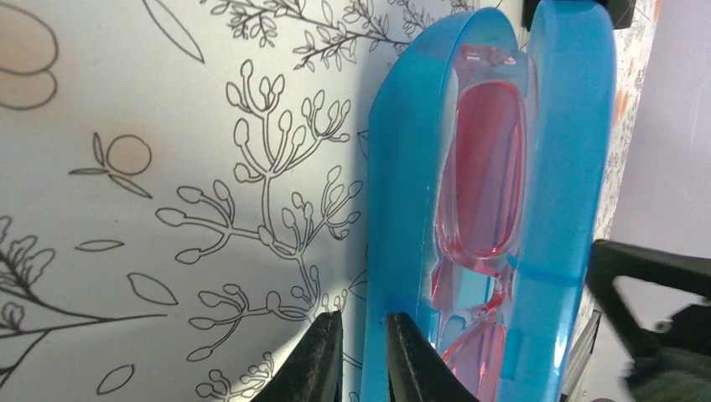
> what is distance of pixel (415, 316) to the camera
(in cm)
8.9 cm
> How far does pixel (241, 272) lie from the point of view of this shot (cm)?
8.2 cm
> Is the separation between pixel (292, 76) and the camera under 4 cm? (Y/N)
N
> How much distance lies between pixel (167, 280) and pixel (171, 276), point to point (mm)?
1 mm
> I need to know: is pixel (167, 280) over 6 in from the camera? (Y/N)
N
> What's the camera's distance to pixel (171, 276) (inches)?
2.8 in
